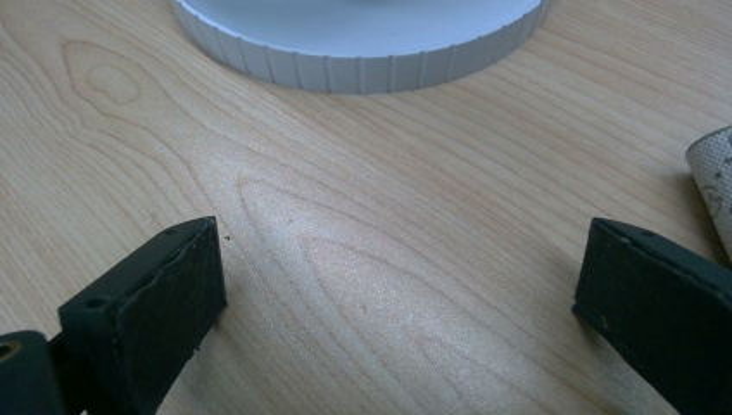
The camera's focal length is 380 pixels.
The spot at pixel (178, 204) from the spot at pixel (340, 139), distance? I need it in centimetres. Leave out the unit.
5.2
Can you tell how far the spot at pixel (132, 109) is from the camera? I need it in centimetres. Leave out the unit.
12.6
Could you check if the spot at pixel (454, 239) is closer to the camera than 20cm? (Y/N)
Y.
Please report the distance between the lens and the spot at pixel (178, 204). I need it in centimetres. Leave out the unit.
11.0
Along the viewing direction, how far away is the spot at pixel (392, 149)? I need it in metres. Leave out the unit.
0.118
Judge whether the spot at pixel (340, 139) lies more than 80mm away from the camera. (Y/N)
Y.
